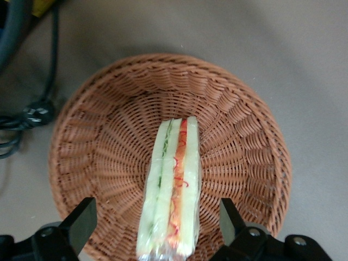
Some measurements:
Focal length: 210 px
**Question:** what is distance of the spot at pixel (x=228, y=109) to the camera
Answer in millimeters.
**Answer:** 257 millimeters

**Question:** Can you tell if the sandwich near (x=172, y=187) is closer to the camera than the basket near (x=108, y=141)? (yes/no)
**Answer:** yes

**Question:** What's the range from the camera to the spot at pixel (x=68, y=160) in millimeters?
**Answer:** 281 millimeters

